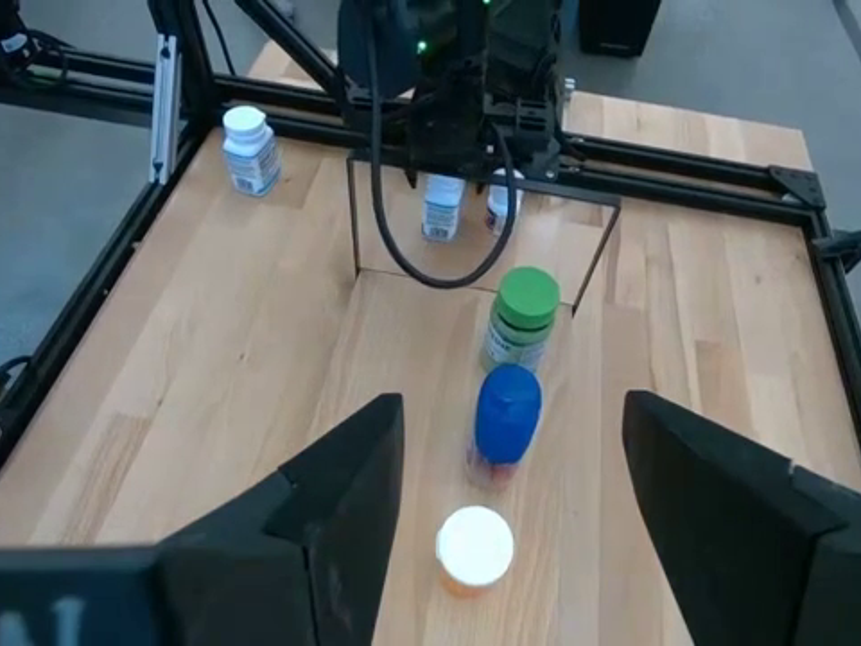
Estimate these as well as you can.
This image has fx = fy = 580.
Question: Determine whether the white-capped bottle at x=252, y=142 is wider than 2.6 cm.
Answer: yes

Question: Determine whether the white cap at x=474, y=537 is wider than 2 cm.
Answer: yes

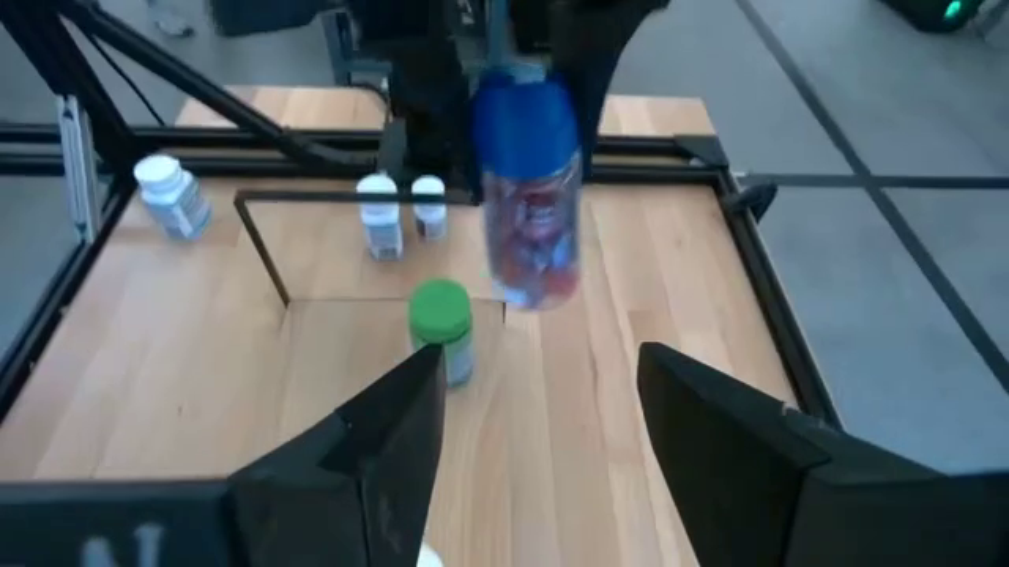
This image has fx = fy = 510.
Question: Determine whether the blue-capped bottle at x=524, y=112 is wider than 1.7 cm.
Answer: yes

